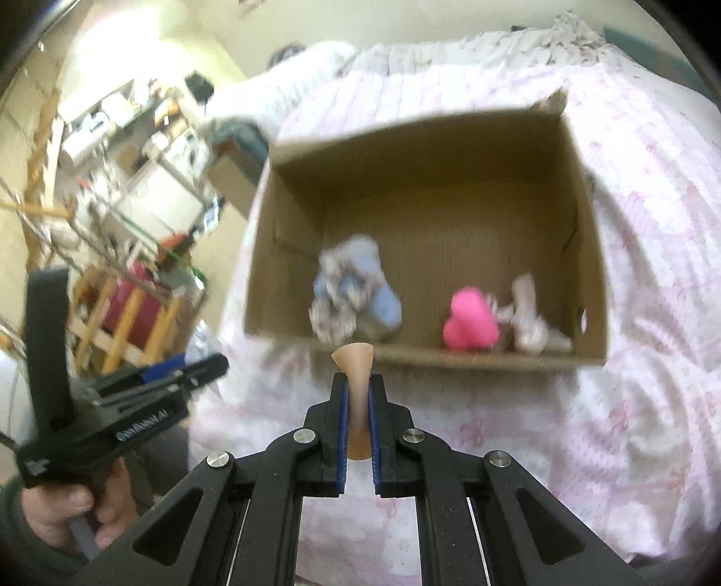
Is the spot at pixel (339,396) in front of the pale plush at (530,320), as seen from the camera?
Yes.
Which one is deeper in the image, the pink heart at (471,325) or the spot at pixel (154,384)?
The pink heart at (471,325).
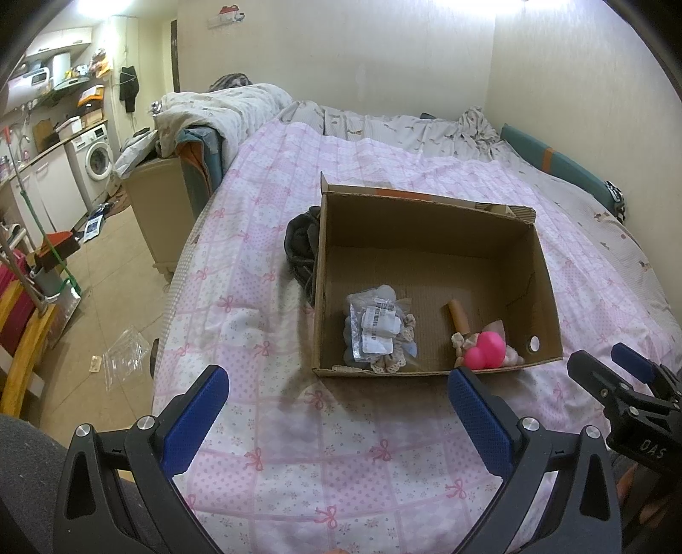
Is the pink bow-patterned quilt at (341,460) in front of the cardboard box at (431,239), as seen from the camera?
Yes.
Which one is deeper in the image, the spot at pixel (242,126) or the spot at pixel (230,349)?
The spot at pixel (242,126).
